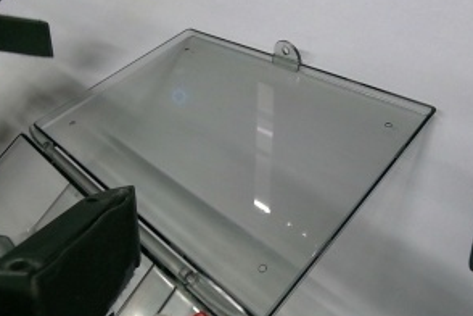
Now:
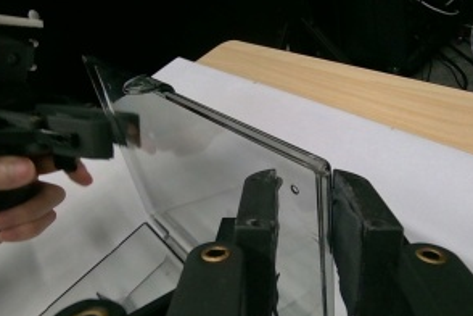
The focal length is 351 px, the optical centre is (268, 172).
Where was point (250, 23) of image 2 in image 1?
out of view
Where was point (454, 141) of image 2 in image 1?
out of view
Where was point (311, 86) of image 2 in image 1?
out of view
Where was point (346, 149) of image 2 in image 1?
[277, 4]
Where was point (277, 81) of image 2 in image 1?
out of view
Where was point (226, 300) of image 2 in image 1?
on the gripper
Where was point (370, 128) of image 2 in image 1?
out of view
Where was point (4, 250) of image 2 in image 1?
out of view
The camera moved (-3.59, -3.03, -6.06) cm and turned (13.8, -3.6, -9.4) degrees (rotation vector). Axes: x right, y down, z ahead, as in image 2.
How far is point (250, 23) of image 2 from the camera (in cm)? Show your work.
Match in image 1: out of view, so can't triangulate
Estimated depth ≈ 120.7 cm
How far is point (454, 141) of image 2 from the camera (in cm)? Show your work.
Match in image 1: out of view, so can't triangulate
Estimated depth ≈ 31.6 cm
